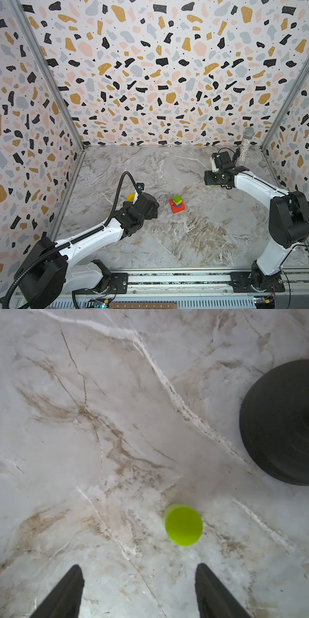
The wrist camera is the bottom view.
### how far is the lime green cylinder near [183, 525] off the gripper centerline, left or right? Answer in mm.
right by 37 mm

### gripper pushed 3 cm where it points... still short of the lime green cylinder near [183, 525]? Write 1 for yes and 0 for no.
1

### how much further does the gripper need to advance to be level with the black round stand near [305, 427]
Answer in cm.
9.9 cm

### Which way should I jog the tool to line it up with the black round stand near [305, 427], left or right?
right

